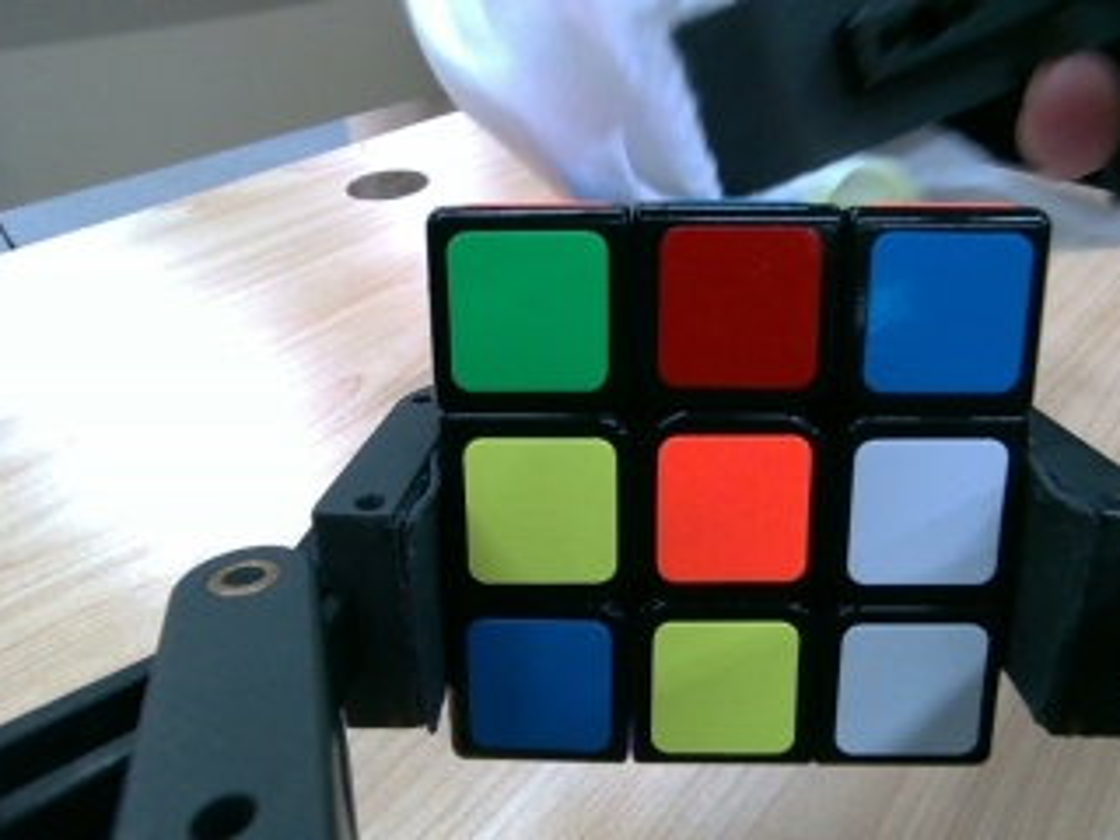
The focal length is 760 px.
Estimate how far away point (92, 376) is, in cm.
30.3
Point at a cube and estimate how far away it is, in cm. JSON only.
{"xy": [736, 509], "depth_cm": 8.1}
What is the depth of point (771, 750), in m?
0.086
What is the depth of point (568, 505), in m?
0.082
